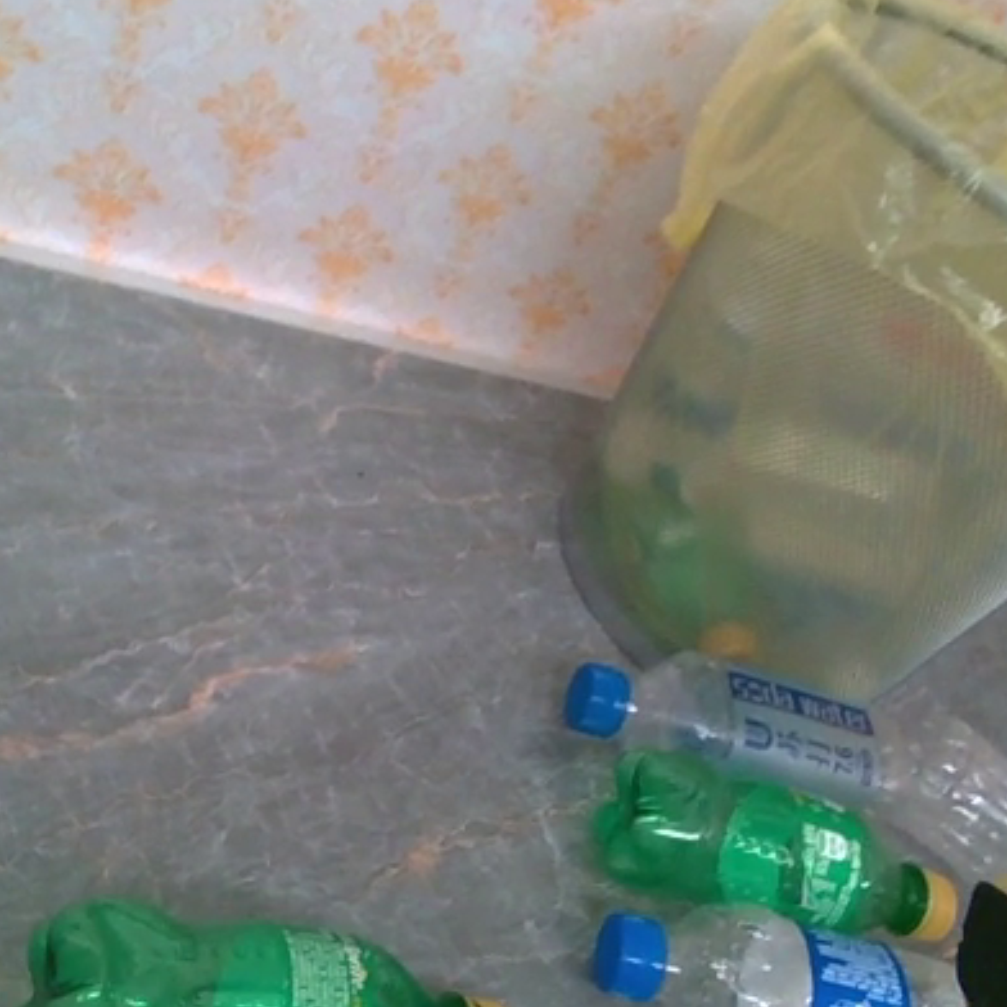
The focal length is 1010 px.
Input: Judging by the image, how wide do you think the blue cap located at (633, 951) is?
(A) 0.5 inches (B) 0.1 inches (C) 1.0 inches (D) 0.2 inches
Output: C
